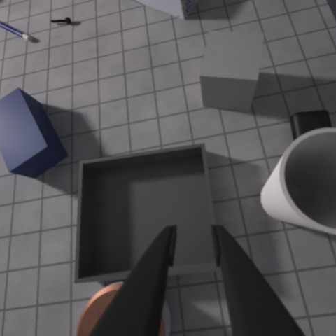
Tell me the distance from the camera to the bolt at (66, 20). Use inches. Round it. 14 in
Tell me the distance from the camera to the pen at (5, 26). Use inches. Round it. 15 in
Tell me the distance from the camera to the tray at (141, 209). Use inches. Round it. 10 in
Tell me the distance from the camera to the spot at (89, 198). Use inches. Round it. 10 in
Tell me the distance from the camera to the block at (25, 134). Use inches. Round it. 11 in
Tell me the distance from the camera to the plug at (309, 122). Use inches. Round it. 9 in
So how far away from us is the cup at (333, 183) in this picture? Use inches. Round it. 6 in
